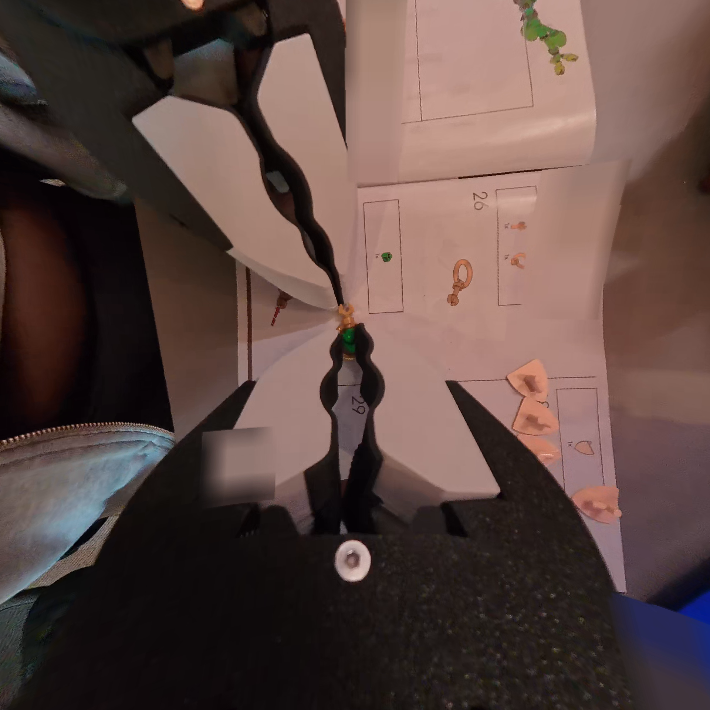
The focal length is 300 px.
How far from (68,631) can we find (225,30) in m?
0.150

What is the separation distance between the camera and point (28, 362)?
18.2 cm

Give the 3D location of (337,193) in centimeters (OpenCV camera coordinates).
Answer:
(-0.7, -6.4, 11.9)

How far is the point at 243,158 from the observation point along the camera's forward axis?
9.9 cm

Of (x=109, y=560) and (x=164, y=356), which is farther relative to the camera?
(x=164, y=356)

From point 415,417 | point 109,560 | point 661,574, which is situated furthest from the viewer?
point 661,574

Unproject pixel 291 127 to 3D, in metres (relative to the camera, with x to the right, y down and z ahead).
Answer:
(-0.022, -0.079, 0.103)

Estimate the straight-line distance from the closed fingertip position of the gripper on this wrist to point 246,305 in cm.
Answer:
6.0

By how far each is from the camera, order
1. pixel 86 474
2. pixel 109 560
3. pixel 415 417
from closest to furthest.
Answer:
1. pixel 109 560
2. pixel 415 417
3. pixel 86 474

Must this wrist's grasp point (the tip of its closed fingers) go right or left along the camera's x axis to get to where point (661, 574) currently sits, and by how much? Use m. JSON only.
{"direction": "right", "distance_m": 0.137}

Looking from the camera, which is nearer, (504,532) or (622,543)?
(504,532)

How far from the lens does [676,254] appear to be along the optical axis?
13.7cm

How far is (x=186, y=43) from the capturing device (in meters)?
0.089

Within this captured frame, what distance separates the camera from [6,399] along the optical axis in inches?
6.92

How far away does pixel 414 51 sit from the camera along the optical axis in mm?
153

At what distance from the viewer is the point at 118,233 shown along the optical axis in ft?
0.786

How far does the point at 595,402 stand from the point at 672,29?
180 millimetres

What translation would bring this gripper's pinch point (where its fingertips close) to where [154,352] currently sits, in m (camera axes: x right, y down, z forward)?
(-0.165, 0.009, 0.104)

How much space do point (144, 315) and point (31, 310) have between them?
0.064 meters

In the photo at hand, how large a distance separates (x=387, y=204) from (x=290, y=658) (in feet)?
0.537

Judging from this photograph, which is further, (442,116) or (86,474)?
(86,474)

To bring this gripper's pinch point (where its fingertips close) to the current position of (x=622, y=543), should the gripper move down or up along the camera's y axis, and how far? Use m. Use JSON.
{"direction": "down", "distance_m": 0.096}

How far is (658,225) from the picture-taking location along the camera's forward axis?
0.455ft

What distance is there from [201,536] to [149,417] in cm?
25.0

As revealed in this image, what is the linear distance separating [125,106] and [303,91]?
54mm

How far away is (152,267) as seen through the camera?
0.537ft

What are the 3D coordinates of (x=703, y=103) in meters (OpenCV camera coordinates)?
(0.162, -0.117, 0.139)
